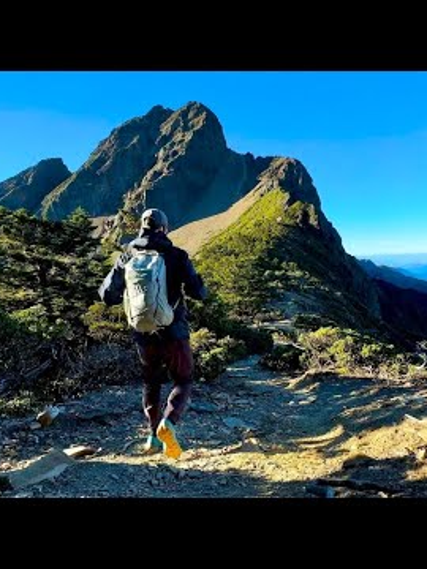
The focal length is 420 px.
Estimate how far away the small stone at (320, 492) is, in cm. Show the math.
Endpoints: (305, 489), (336, 493)
Physical size ≈ 28.0 cm
Apparent size = √((336 - 305)² + (493 - 489)²) = 31 px
Distance from the camera = focal length · physical size / apparent size = 420 · 28.0 / 31 = 379.4 cm
